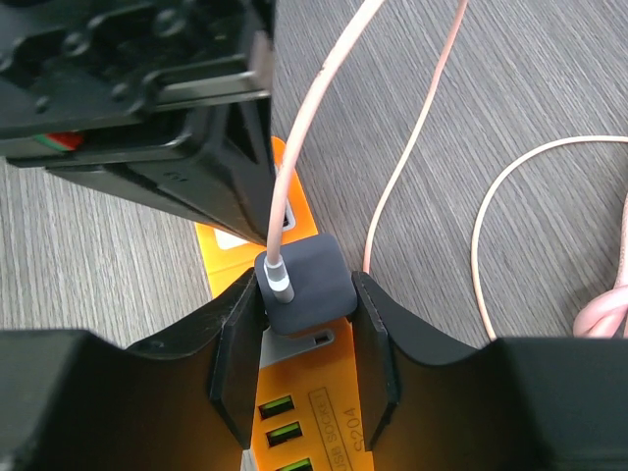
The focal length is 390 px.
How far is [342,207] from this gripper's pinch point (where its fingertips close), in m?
0.059

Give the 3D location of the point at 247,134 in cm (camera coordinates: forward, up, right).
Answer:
(10.9, 2.8, -1.9)

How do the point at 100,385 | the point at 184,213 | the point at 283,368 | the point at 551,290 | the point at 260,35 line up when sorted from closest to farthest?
the point at 100,385
the point at 260,35
the point at 184,213
the point at 283,368
the point at 551,290

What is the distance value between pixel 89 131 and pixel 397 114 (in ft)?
0.551

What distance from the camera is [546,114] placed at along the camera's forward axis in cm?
21.4

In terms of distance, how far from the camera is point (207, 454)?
3.08 inches

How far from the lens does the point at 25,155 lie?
9.0 centimetres

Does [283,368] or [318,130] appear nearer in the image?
[283,368]

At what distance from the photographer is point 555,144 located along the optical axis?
8.11 inches

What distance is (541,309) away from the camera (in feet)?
0.585

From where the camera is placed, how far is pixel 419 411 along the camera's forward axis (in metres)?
0.059

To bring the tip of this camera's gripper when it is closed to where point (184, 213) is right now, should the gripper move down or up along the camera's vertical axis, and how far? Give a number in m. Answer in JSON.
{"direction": "up", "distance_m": 0.025}

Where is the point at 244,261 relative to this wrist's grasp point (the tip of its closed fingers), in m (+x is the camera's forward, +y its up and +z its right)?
(0.005, 0.007, -0.026)

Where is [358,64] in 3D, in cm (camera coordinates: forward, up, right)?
(22.6, 10.1, 2.5)

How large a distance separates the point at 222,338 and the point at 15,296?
0.157 m

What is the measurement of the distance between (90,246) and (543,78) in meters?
0.266

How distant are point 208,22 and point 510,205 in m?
0.180

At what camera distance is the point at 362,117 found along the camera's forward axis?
0.701 ft

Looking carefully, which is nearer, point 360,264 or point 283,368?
point 283,368

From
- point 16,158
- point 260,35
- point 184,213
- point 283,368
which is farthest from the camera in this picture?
point 283,368

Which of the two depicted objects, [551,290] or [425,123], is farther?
[425,123]

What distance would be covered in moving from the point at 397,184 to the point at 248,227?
3.95 inches

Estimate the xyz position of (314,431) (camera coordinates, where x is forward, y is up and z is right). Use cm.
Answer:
(13.5, -7.0, 0.0)

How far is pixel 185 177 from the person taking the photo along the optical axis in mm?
88

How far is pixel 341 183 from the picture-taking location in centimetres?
20.0

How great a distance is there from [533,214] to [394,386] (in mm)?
160

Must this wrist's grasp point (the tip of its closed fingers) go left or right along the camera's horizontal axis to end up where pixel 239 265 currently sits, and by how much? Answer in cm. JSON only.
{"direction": "left", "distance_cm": 2.7}
